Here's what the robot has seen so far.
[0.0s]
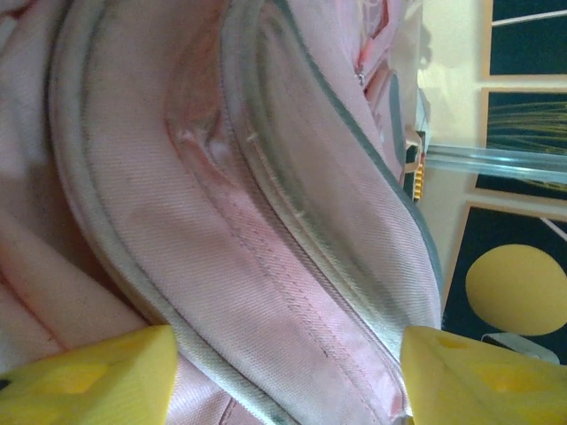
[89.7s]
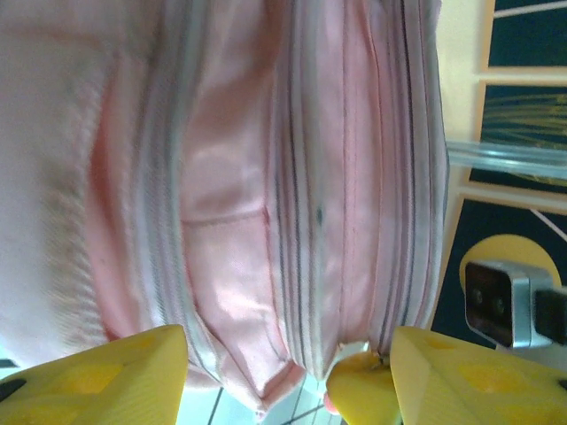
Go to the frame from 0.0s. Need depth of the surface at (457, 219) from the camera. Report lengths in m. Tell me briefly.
Roughly 0.773 m.
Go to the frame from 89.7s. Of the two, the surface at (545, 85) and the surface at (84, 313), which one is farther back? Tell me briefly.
The surface at (545, 85).
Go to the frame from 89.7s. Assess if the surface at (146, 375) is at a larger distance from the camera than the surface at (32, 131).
no
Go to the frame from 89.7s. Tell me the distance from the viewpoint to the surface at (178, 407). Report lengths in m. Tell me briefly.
Roughly 0.086 m from the viewpoint.
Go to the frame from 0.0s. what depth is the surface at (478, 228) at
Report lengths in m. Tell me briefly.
The depth is 0.749 m.
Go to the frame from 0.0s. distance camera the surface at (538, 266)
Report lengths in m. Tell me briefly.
Depth: 0.686 m.
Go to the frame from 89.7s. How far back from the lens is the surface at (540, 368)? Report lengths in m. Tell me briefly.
About 0.069 m.
